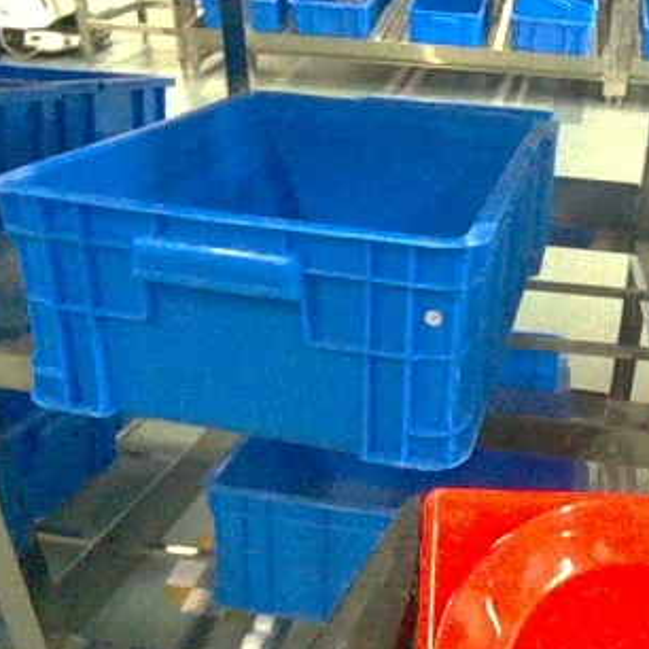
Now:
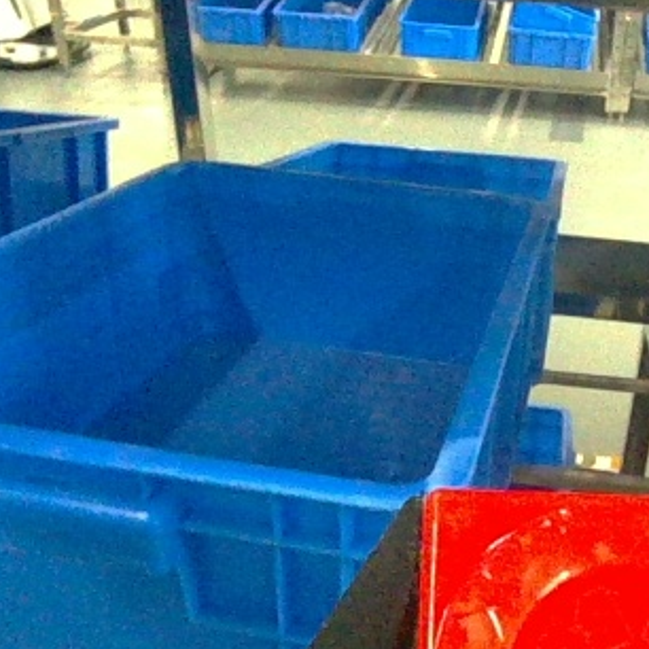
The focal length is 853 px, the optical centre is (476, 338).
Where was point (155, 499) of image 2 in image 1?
[289, 249]
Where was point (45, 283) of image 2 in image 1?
[166, 166]
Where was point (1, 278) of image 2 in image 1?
[140, 156]
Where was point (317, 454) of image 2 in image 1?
hidden
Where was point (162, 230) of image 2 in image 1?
[238, 143]
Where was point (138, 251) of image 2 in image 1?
[223, 156]
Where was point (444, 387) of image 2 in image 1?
hidden
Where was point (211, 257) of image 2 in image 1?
[274, 169]
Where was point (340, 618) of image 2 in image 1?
on the gripper
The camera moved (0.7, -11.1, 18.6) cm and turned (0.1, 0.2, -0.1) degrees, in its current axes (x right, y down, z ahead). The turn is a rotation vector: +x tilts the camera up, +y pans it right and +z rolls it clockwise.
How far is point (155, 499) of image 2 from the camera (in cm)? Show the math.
In image 1: (289, 249)
Lens distortion: small
Without the rotation = (289, 249) rotated by (-0.1, -0.2, 0.1) degrees = (286, 250)
Disparity in y = 250 − 499 = -249 px
Pixels from centre = 250 − 338 = -88 px
Depth = (focal length × move down − pixels from centre × move ahead) / disparity = (853 × (-11.1) − (-88) × 18.6) / (-249) = (-9468.3 − (-1636.8)) / (-249) = -7831.5 / (-249) = 31.5 cm
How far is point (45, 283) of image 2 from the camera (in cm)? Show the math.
In image 1: (166, 166)
Lens distortion: small
Without the rotation = (166, 166) rotated by (-0.1, -0.2, 0.1) degrees = (163, 167)
Disparity in x = 163 − 45 = 118 px
Pixels from centre = 163 − 476 = -313 px
Depth = (focal length × move right − pixels from centre × move ahead) / disparity = (853 × 0.7 − (-313) × 18.6) / 118 = (597.1 − (-5821.8)) / 118 = 6418.9 / 118 = 54.4 cm
